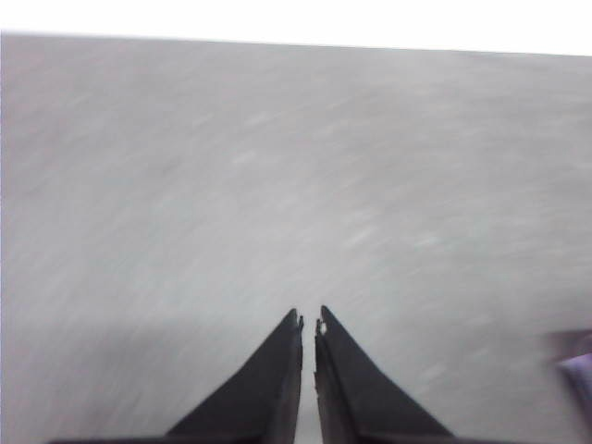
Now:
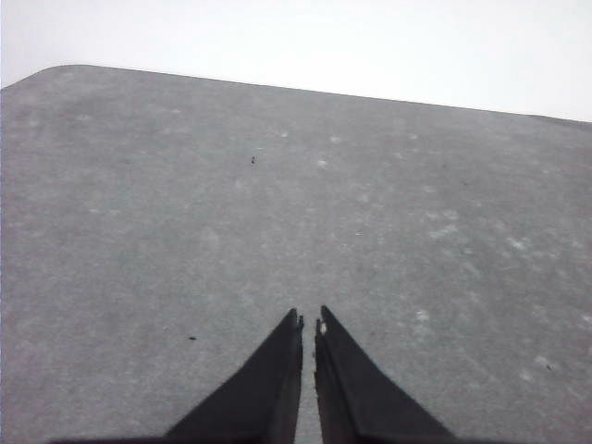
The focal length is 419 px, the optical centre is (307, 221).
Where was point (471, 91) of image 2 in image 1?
[403, 29]
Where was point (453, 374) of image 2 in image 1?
hidden
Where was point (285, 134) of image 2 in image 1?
[206, 118]
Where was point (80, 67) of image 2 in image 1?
out of view
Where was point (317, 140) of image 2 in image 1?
[241, 122]
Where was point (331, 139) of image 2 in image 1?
[255, 118]
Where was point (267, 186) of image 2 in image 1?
[190, 202]
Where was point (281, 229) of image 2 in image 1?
[206, 260]
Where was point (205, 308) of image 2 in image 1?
[139, 372]
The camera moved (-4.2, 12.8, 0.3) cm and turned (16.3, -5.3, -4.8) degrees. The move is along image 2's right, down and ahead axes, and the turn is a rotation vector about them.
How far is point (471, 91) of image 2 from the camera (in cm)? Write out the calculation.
Match in image 1: (403, 29)
Lens distortion: small
With the camera's turn undone = (403, 29) rotated by (-16.3, 5.3, 4.8) degrees = (446, 166)
Parallax in y = 166 - 91 = 75 px
Pixels from centre = 166 - 221 = -55 px
Depth = (focal length × move down - pixels from centre × move ahead) / parallax = (419 × 12.8 - (-55) × 0.3) / 75 = (5363.2 - (-16.5)) / 75 = 5379.7 / 75 = 71.7 cm
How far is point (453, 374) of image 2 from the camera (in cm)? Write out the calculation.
Match in image 1: hidden, so can't triangulate
Depth ≈ 25.4 cm
